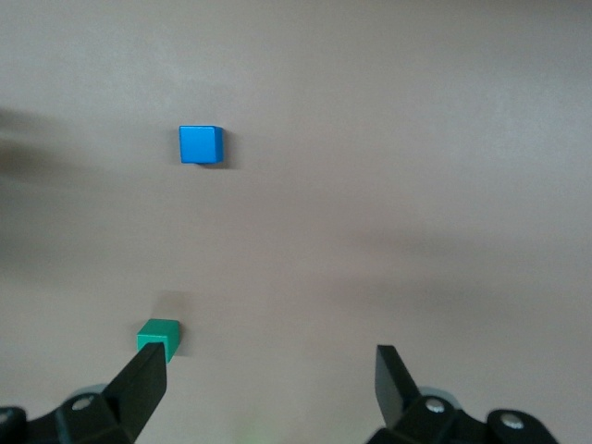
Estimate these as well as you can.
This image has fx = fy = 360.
The distance between the lens and the point at (x=462, y=336) is 0.60 metres.
From where the picture was taken, the point at (x=175, y=66) is about 0.50 metres away.
The range from the camera to the point at (x=142, y=199) is 0.55 metres.
